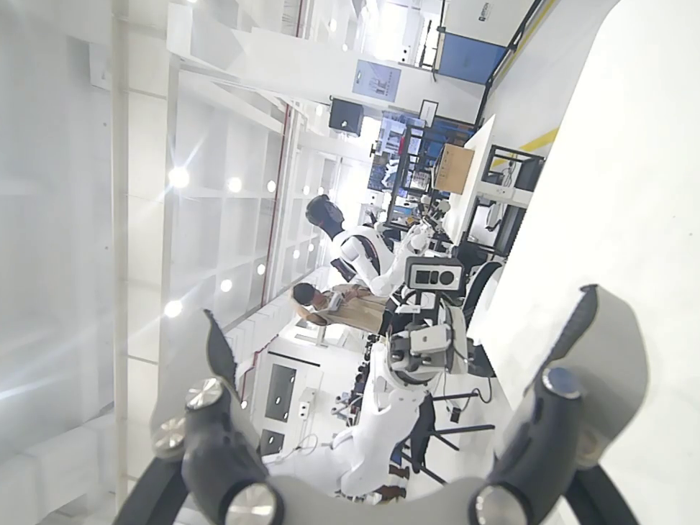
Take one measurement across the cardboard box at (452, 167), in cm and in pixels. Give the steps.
Real size ~ 22.3 cm
Edge pixels: (446, 190), (459, 147)
Size in pixels = sqrt((459 - 446)**2 + (190 - 147)**2) = 45 px
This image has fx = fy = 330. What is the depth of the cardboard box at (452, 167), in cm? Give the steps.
Depth = focal length * real size / size in pixels = 330 * 22.3 / 45 = 163.5 cm
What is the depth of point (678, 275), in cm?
25.3
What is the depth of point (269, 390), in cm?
553.2
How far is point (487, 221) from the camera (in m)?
3.10
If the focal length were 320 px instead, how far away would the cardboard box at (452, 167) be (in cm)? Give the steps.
Depth = focal length * real size / size in pixels = 320 * 22.3 / 45 = 158.6 cm
